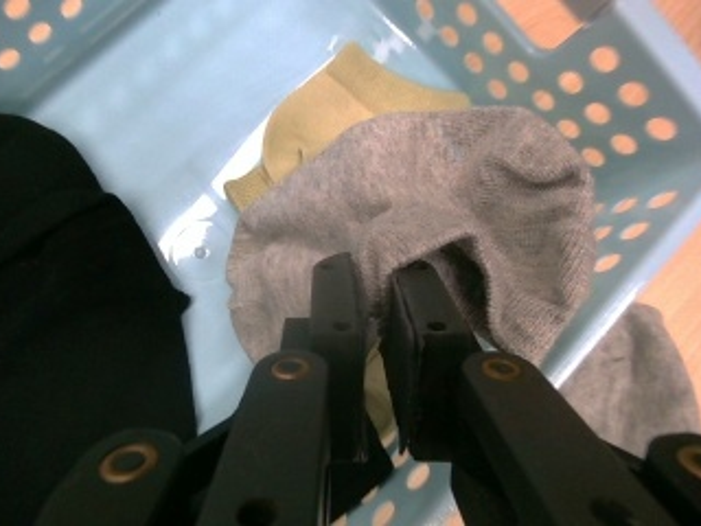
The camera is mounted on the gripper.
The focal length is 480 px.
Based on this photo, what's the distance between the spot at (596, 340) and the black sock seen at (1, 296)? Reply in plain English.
Best guess: 19.7 centimeters.
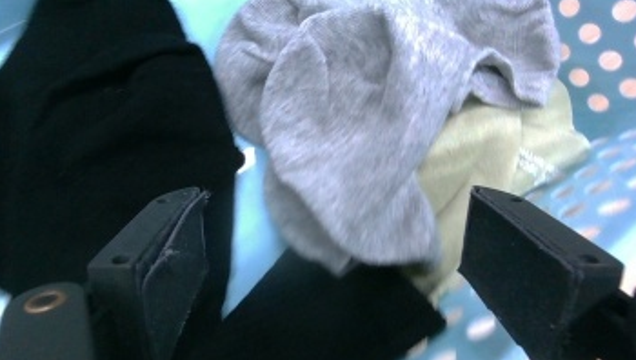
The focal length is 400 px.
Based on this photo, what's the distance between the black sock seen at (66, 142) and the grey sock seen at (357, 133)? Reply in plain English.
Best guess: 11.2 centimeters.
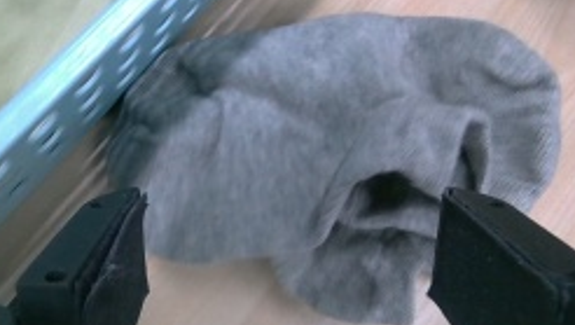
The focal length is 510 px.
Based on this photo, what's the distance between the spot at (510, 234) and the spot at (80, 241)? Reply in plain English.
Best guess: 6.8 centimeters.
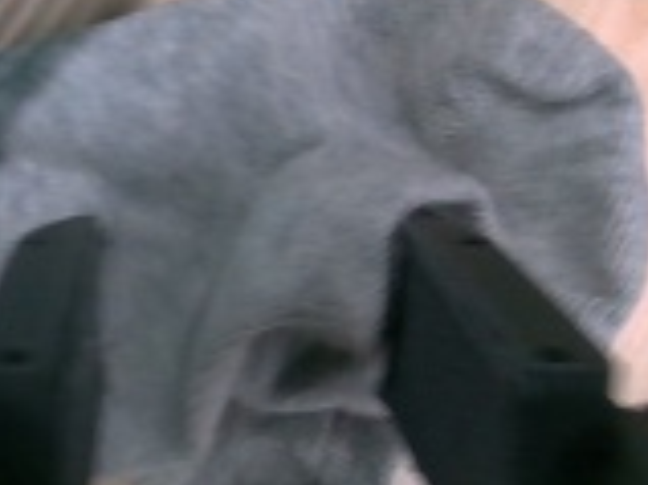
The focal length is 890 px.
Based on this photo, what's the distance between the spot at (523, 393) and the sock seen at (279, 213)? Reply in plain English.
Best guess: 5.2 centimeters.
